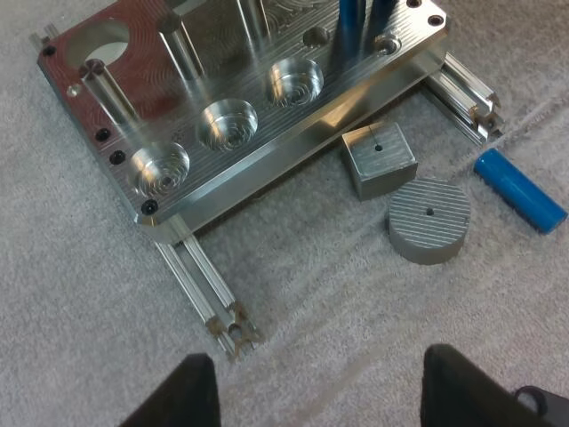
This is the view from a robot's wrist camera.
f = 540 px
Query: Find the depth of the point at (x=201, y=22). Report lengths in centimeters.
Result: Roughly 38.9 centimeters
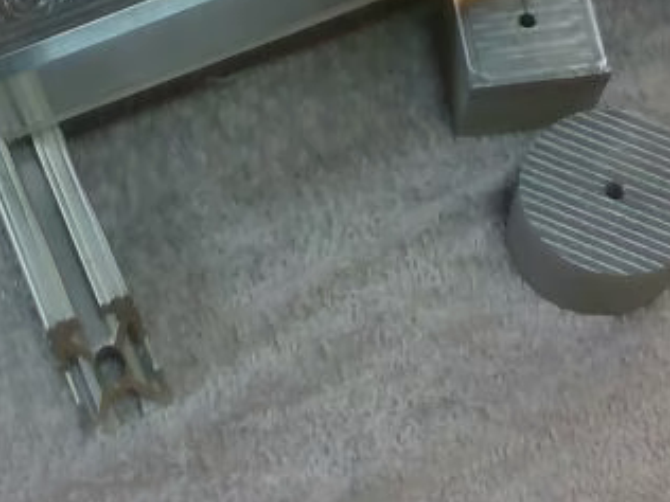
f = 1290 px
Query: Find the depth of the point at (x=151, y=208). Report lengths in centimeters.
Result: Roughly 37.5 centimeters
